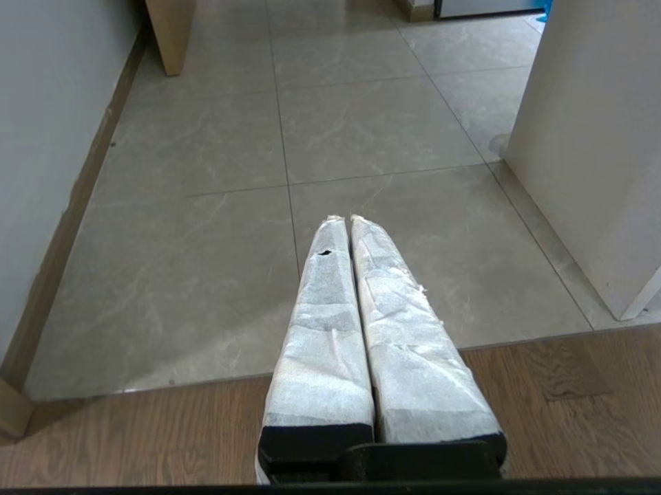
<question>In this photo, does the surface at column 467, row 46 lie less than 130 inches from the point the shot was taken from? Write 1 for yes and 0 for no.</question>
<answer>1</answer>
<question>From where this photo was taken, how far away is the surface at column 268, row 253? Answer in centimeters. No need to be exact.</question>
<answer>114 centimeters from the camera.</answer>
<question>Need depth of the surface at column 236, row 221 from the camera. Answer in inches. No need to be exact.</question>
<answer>48 inches from the camera.</answer>
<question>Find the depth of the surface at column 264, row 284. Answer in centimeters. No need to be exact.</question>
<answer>107 centimeters from the camera.</answer>
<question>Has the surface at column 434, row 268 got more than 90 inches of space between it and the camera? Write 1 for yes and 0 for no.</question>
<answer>0</answer>
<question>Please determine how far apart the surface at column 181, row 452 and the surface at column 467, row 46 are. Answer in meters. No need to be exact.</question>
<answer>I get 1.95 meters.</answer>
